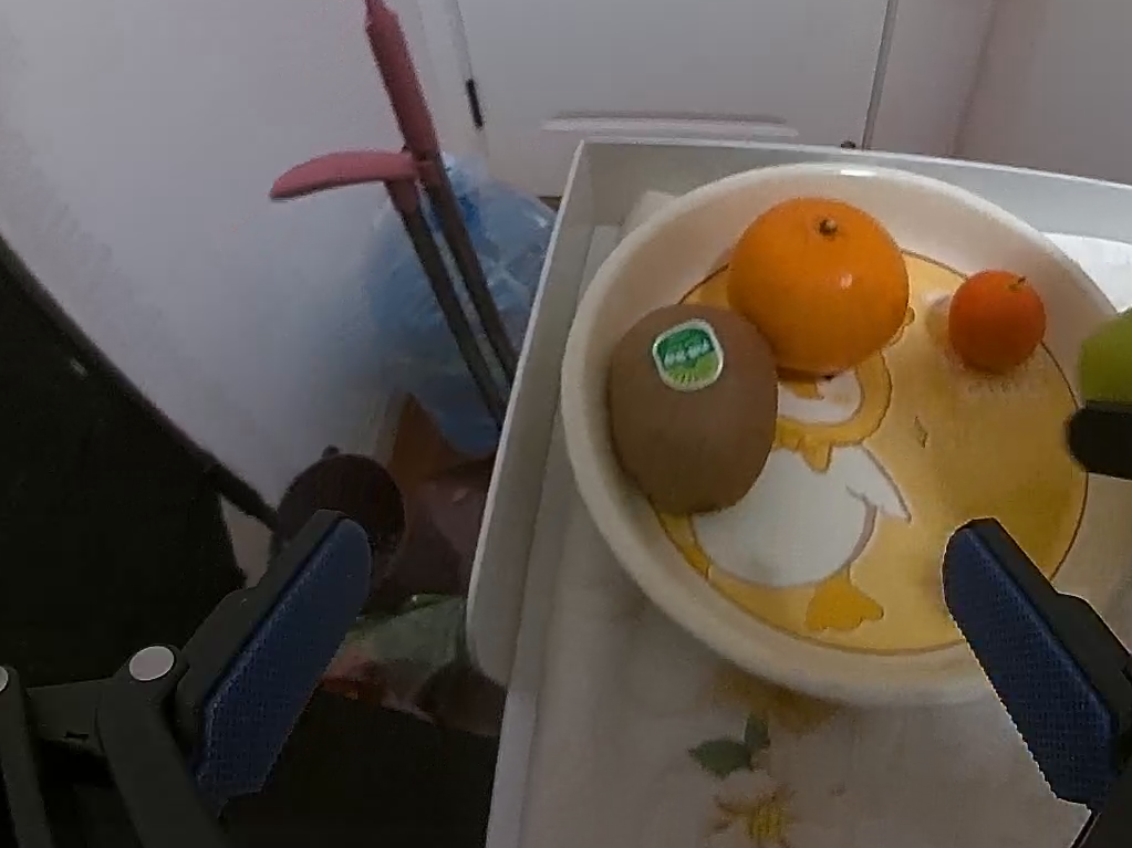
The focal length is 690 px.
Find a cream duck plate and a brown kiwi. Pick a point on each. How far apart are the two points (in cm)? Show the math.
Cream duck plate: at (808, 584), depth ≈ 18.4 cm
Brown kiwi: at (692, 443), depth ≈ 18.1 cm
Gap in the image plane ≈ 5.5 cm
Depth gap = 18.4 − 18.1 = 0.3 cm
Straight-line distance = √(gap in the image plane² + depth gap²) = √(5.5² + 0.3²) = 5.5 cm
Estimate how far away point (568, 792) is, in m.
0.148
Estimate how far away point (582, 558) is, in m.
0.191
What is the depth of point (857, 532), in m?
0.194
